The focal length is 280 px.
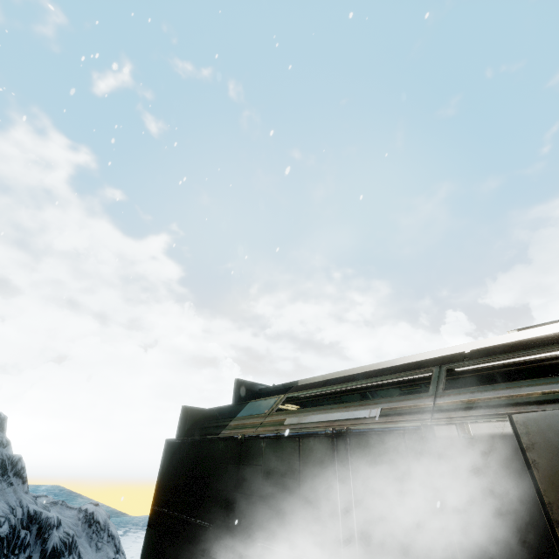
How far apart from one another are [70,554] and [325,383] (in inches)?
350

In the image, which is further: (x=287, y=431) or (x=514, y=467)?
(x=287, y=431)

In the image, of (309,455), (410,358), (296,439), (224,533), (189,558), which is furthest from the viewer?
(410,358)

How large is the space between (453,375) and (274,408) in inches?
145

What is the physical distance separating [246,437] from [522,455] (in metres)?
4.34

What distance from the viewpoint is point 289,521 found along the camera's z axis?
409cm

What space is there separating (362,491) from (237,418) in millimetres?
4086

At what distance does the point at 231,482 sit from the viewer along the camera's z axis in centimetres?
529

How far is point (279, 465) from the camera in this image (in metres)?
4.61

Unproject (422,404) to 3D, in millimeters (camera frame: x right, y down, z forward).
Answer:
(1979, 1737, 3873)

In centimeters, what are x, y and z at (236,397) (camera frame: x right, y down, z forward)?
(-151, 415, 979)

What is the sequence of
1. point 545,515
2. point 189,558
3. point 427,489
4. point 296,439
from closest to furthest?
point 545,515, point 427,489, point 296,439, point 189,558

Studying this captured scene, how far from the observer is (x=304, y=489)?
411 centimetres

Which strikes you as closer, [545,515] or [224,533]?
[545,515]

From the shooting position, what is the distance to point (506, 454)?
283cm

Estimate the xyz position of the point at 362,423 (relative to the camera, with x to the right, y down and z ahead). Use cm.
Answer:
(125, 215, 419)

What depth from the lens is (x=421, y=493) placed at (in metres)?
3.06

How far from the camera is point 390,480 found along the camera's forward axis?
3.33 meters

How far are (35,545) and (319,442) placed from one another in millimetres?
9153

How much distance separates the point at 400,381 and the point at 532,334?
8.70 ft

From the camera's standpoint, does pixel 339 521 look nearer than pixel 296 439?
Yes

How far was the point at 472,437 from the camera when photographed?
3.10 metres

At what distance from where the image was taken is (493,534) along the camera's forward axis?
271 cm
